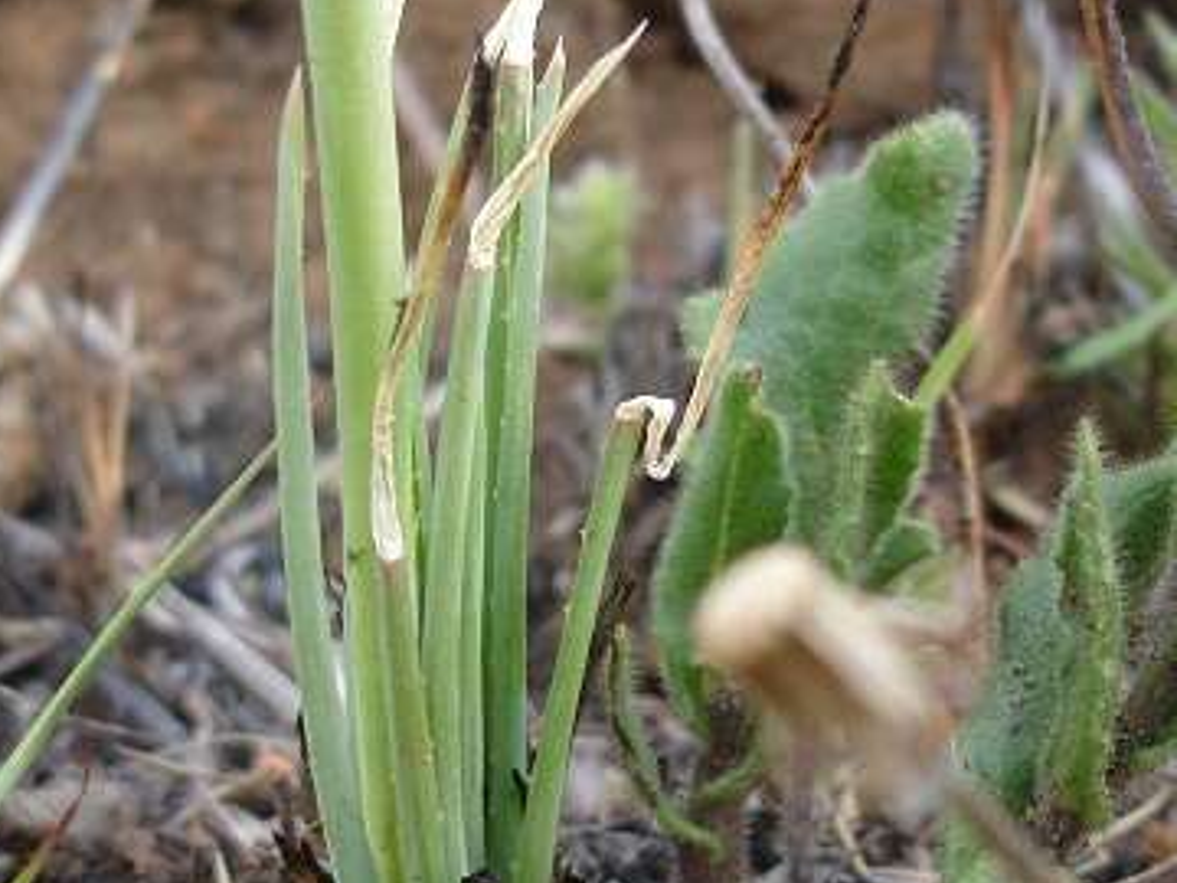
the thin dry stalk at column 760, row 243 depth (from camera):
30.3 centimeters
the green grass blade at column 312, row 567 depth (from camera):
29.7 centimeters
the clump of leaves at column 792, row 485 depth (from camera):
30.3 centimeters
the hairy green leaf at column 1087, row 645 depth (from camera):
29.3 centimeters
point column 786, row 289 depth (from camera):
32.4 centimeters
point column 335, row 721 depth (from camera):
30.0 centimeters
